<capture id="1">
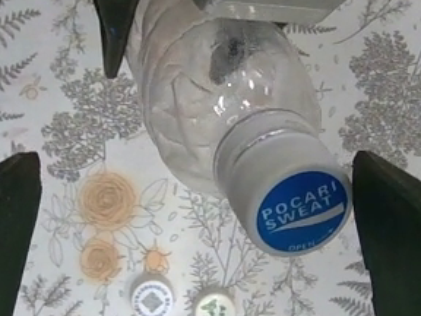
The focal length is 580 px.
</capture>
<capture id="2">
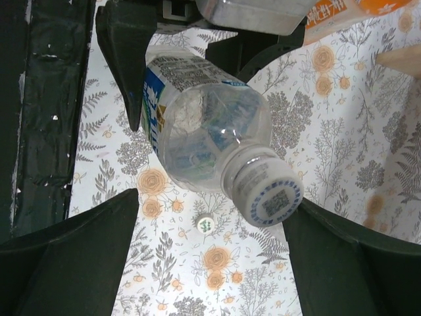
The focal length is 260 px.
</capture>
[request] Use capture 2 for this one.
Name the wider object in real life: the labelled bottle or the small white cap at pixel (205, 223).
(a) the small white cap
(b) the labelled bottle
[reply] b
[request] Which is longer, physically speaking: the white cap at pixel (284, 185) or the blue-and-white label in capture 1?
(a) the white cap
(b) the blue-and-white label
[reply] a
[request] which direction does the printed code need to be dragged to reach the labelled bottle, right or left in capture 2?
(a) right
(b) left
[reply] b
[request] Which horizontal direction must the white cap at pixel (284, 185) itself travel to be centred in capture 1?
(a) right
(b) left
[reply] b
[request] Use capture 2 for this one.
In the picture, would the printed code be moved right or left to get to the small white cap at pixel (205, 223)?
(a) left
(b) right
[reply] a
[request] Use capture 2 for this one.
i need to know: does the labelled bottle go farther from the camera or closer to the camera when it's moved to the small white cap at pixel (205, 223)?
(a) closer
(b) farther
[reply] b
